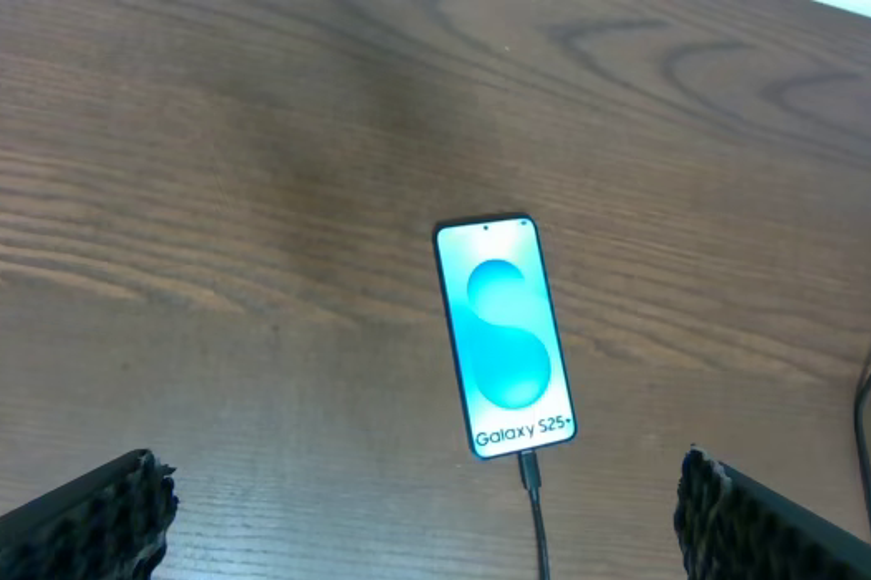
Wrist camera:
**Question:** In gripper-forward terms, how far away is the phone near (519,415) from the tips (inches)?
**Answer:** Roughly 8.5 inches

**Question:** Q: lateral offset of the phone near (519,415) from the end effector's fingertips. (in inches)
**Answer:** Right: 2.3 inches

